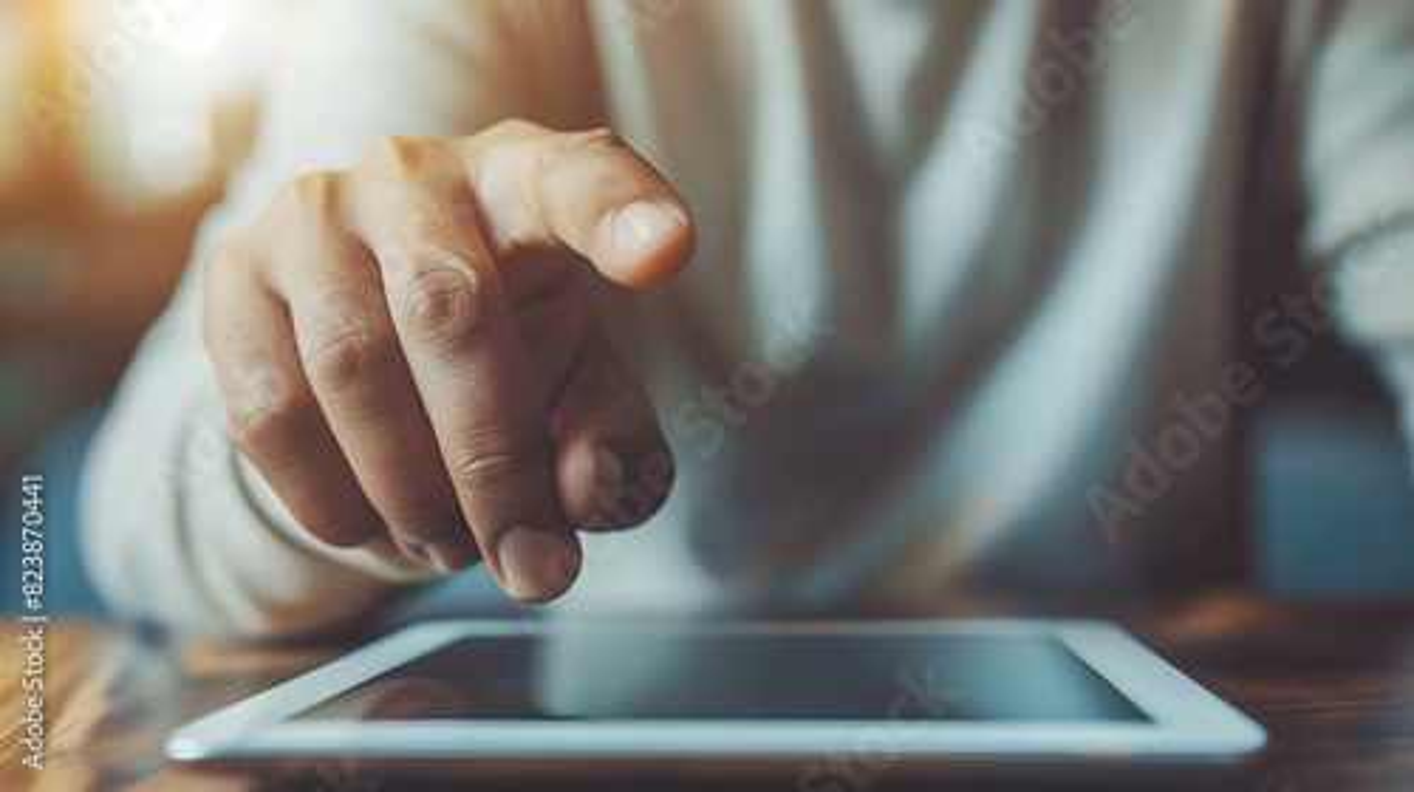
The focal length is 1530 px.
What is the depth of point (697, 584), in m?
0.486
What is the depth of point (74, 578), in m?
0.445
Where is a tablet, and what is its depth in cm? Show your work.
Location: (736, 697)
Edges: (176, 731), (1228, 705)
Apparent size = sqrt((1228 - 176)^2 + (731 - 705)^2) = 1052 px
Physical size ≈ 23.0 cm
Depth = focal length * physical size / apparent size = 1530 * 23.0 / 1052 = 33.5 cm
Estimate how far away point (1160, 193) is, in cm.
49.1
